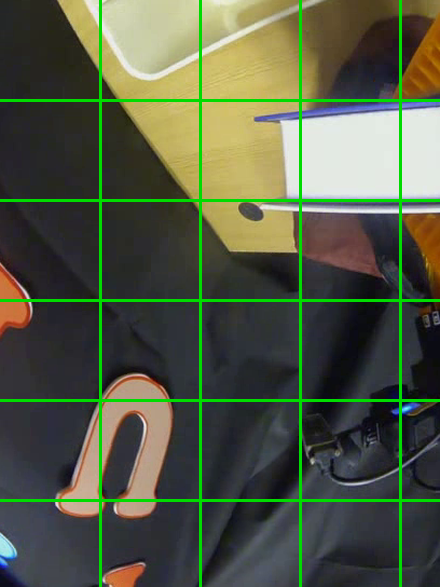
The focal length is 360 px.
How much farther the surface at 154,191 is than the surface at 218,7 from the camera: 11.5 inches.
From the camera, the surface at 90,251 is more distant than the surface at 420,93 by 16.9 inches.
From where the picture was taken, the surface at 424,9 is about 9.2 inches away.
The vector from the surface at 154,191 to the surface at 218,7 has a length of 14.1 inches.
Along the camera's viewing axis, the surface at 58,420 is 17.6 inches out.
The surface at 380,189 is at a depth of 4.0 inches.
